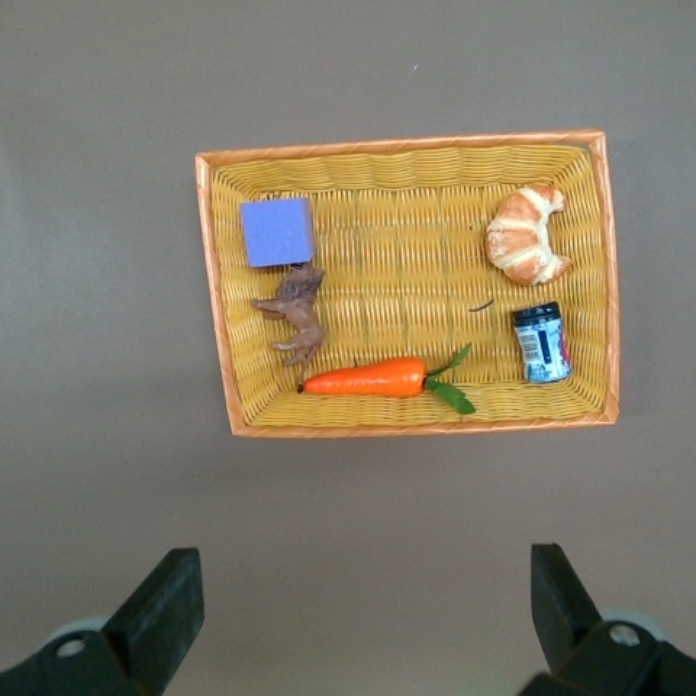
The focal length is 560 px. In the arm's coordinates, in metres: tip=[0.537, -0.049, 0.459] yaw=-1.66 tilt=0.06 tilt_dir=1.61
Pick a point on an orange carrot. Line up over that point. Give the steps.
Orange carrot: pixel (399, 376)
Going straight down, the gripper lands at: (415, 354)
Offset right in the image: about -0.015 m
Offset up in the image: about -0.018 m
Image right, in the arm's axes = (cos(yaw), sin(yaw)) = (cos(-1.66), sin(-1.66)) = (-0.089, -0.996)
Image up, in the arm's axes = (-sin(yaw), cos(yaw)) = (0.996, -0.089)
Move = offset right * image right + offset up * image up = -0.015 * (-0.089, -0.996) + (-0.018) * (0.996, -0.089) = (-0.017, 0.017) m
New position = tip + move = (0.537, -0.049) + (-0.017, 0.017) = (0.520, -0.032) m
Distance to move = sqrt((-0.017)^2 + 0.017^2) = 0.024 m
Already lined up (within 0.02 m)? 0.024 >= 0.02, so no
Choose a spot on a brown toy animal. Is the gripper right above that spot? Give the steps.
Brown toy animal: pixel (293, 305)
Going straight down, the gripper lands at: (415, 354)
Offset right in the image: about -0.123 m
Offset up in the image: about 0.055 m
Image right, in the arm's axes = (cos(yaw), sin(yaw)) = (cos(-1.66), sin(-1.66)) = (-0.089, -0.996)
Image up, in the arm's axes = (-sin(yaw), cos(yaw)) = (0.996, -0.089)
Move = offset right * image right + offset up * image up = -0.123 * (-0.089, -0.996) + 0.055 * (0.996, -0.089) = (0.066, 0.118) m
New position = tip + move = (0.537, -0.049) + (0.066, 0.118) = (0.603, 0.069) m
Distance to move = sqrt(0.066^2 + 0.118^2) = 0.135 m
Lined up (within 0.02 m)? 0.135 >= 0.02, so no
